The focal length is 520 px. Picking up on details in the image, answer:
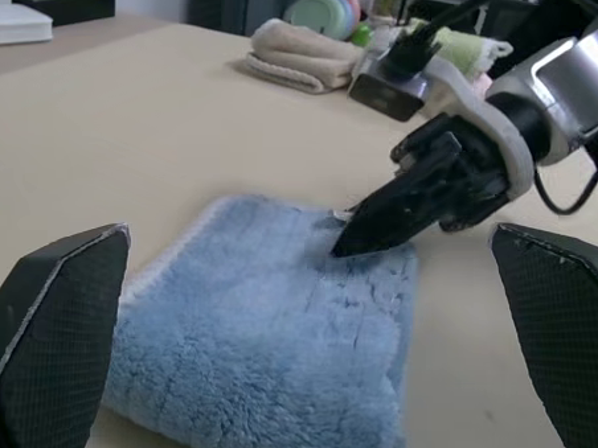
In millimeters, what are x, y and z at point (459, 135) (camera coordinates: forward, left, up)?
(275, -83, 47)

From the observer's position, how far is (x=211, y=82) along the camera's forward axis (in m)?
0.567

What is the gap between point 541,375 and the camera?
0.290ft

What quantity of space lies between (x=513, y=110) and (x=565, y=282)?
0.232m

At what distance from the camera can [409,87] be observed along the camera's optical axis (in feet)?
0.929

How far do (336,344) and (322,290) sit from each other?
0.124 ft

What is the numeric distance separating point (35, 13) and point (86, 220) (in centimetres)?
45.7

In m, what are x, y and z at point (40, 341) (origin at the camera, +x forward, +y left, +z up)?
(0.065, 0.033, -0.015)

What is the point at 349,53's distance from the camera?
645mm

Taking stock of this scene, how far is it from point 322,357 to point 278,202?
12.4 cm

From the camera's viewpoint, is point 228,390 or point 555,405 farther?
point 228,390

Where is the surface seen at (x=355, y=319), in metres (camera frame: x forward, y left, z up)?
(0.216, -0.022, -0.039)

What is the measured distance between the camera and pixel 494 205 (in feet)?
0.941

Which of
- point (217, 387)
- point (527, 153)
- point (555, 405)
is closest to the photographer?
point (555, 405)

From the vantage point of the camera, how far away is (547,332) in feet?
0.285

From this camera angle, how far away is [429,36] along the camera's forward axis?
0.275 m

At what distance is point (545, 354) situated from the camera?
8.8cm

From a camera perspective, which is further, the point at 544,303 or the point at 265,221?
the point at 265,221

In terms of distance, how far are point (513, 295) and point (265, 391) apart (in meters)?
0.104

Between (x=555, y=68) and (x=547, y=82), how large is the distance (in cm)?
1.0

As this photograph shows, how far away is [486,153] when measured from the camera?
27.2cm

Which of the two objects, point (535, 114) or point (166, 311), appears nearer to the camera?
point (166, 311)

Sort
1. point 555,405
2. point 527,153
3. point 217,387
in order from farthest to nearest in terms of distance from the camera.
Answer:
point 527,153 > point 217,387 > point 555,405
